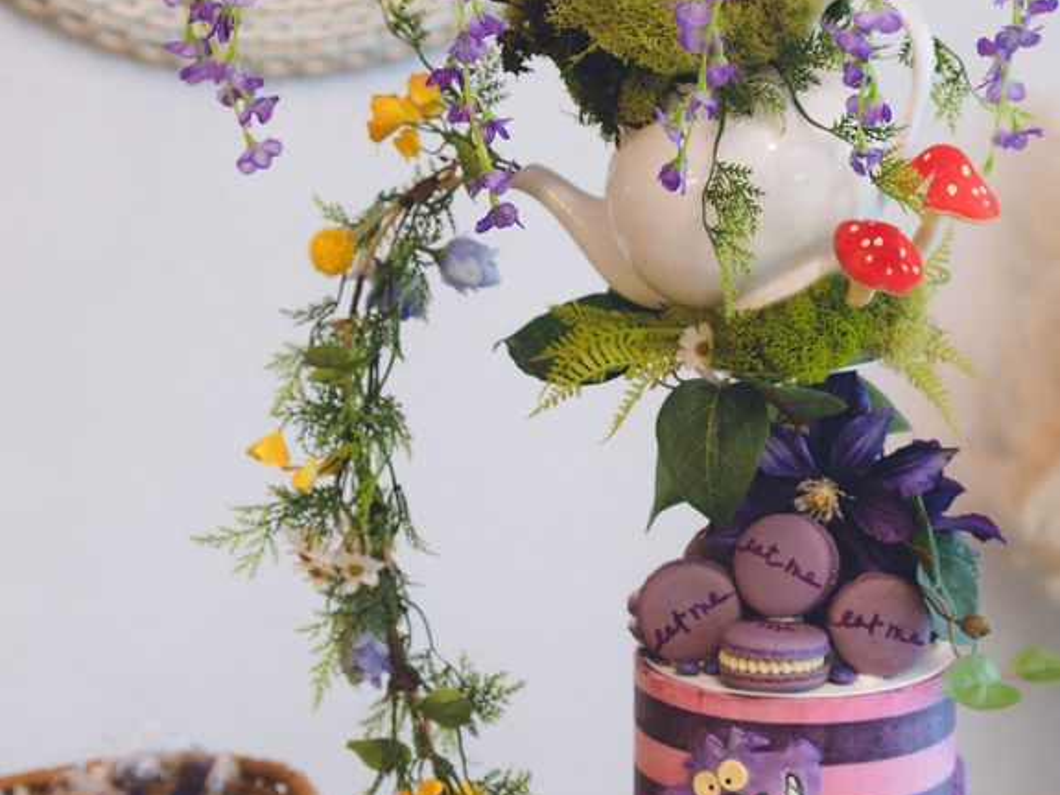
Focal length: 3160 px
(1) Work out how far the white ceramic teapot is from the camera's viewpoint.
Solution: 1.23 metres
